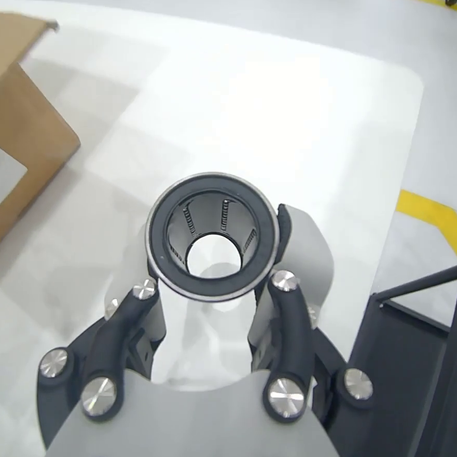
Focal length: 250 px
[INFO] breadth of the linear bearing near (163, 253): 5.1 centimetres
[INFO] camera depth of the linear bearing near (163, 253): 9.5 centimetres
